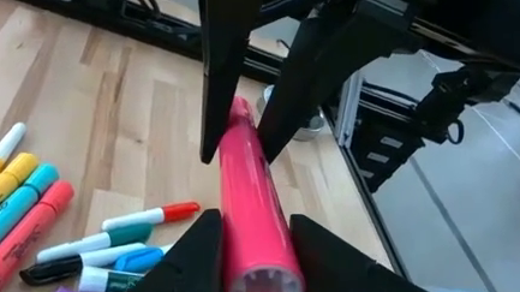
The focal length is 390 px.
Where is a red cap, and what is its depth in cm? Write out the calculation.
Pixel: (59, 194)
Opposite edges: (50, 206), (68, 181)
Size in pixels = √((68 − 50)² + (206 − 181)²) = 31 px
Actual size ≈ 2.4 cm
Distance = focal length × actual size / size in pixels = 390 × 2.4 / 31 = 30.2 cm
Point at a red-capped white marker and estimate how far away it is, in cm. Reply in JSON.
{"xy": [177, 212], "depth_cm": 33.6}
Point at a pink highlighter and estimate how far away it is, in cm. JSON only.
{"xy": [264, 286], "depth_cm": 8.8}
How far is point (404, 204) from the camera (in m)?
2.14
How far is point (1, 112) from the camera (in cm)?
34.4
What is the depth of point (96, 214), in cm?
31.1
